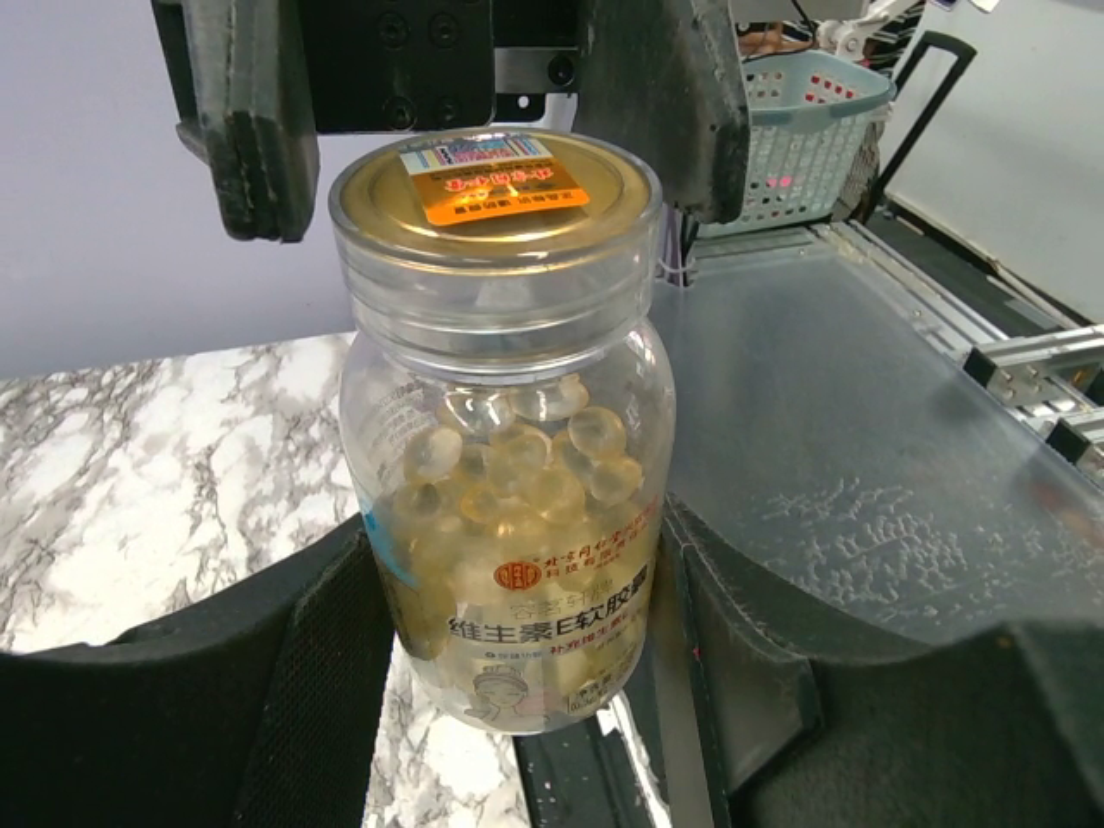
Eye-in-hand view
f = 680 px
(1) Quick one: is the pill bottle under 0.097 metres wide? (yes/no)
Solution: Yes.
(2) How far is the pill bottle from me, looking through this camera? (Unit: m)
Solution: 0.080 metres.
